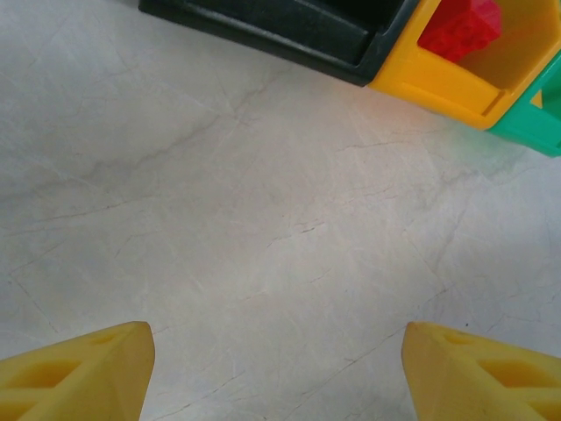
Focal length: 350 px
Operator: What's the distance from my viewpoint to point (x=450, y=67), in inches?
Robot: 8.0
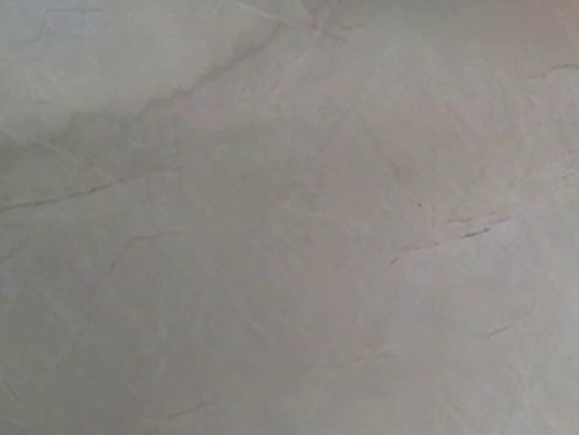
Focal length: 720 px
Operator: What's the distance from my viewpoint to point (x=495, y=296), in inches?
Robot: 7.6
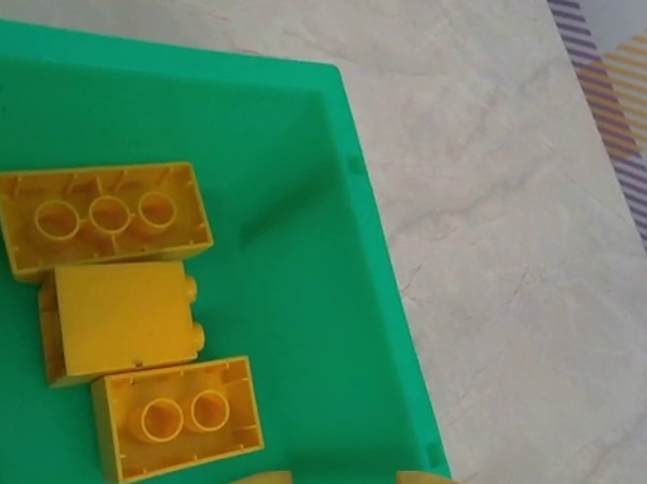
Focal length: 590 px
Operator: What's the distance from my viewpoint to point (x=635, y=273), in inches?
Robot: 15.8
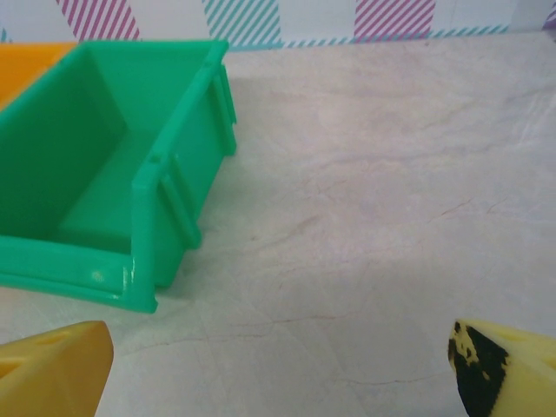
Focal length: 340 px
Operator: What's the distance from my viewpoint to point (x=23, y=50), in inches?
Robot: 10.6
